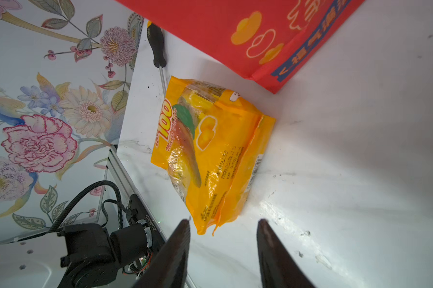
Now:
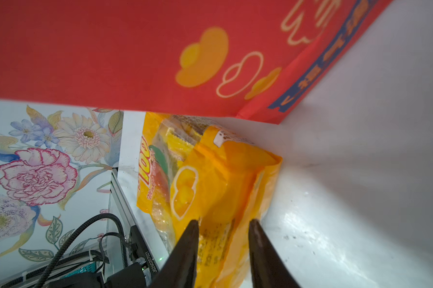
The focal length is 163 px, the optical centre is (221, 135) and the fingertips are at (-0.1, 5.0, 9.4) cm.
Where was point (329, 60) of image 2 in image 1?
[312, 46]
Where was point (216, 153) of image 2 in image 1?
[233, 104]
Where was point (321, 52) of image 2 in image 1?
[306, 38]
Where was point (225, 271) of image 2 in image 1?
[233, 189]
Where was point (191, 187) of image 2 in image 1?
[212, 129]
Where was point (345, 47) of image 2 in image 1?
[323, 40]
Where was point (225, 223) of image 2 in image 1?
[238, 147]
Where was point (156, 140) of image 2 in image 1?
[179, 101]
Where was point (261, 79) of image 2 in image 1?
[271, 49]
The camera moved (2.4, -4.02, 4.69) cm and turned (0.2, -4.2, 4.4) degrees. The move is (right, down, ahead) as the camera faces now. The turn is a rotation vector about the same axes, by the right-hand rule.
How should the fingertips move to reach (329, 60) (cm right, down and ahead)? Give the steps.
In image 1: (312, 46)
Lens distortion: small, but non-square pixels can throw off triangulation
Depth: about 9.2 cm
Right of the camera: about 6.1 cm
Down from the camera: about -4.0 cm
Offset = (right, down, depth) - fingertips = (6.1, -4.0, 9.2) - (-0.1, 5.0, 9.4) = (6.2, -9.0, -0.2) cm
Between the fingers? no
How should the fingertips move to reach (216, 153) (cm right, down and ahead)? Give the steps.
In image 1: (233, 104)
Lens distortion: small, but non-square pixels can throw off triangulation
Depth: about 11.3 cm
Right of the camera: about -0.3 cm
Down from the camera: about 1.1 cm
Offset = (right, down, depth) - fingertips = (-0.3, 1.1, 11.3) - (-0.1, 5.0, 9.4) = (-0.2, -3.9, 1.9) cm
Between the fingers? no
